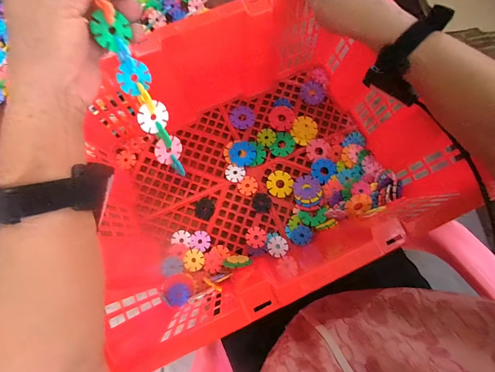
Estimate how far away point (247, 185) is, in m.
0.468
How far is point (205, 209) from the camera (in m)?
0.464
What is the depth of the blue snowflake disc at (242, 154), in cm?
48.1
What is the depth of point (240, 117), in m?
0.503
